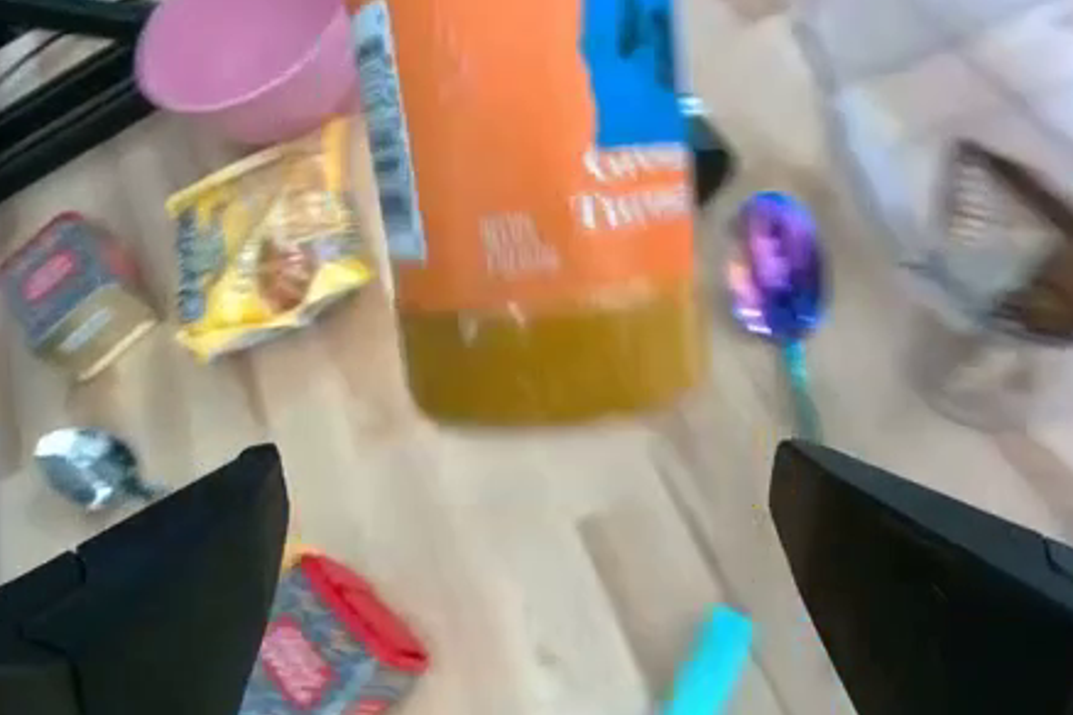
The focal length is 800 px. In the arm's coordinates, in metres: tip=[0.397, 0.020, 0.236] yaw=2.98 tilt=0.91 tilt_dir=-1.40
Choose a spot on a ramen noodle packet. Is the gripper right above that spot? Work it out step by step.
Ramen noodle packet: pixel (273, 260)
Where the gripper would land: (740, 667)
Error right in the image ≈ -0.203 m
Error up in the image ≈ 0.203 m
Image right, in the arm's axes = (cos(yaw), sin(yaw)) = (cos(2.98), sin(2.98)) = (-0.987, 0.161)
Image up, in the arm's axes = (-sin(yaw), cos(yaw)) = (-0.161, -0.987)
Move = error right · image right + error up · image up = -0.203 · (-0.987, 0.161) + 0.203 · (-0.161, -0.987) = (0.168, -0.233) m
Target = tip + move = (0.397, 0.020) + (0.168, -0.233) = (0.565, -0.213) m
Distance to move = √(0.168² + (-0.233)²) = 0.287 m
Lined up (within 0.02 m)? 0.287 ≥ 0.02, so no
